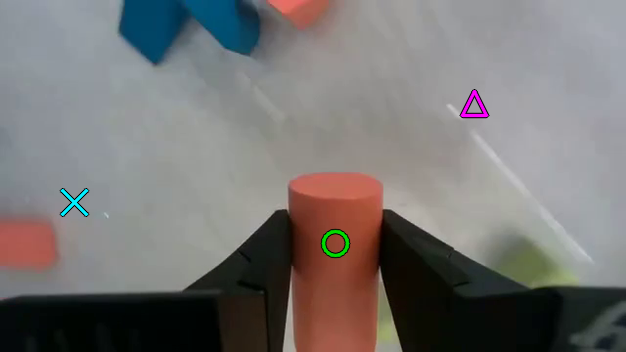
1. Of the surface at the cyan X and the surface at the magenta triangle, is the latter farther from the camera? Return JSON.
{"value": false}
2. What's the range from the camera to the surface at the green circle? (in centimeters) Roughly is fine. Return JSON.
{"value_cm": 9}
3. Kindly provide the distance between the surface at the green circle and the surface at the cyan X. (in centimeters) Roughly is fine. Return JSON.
{"value_cm": 21}
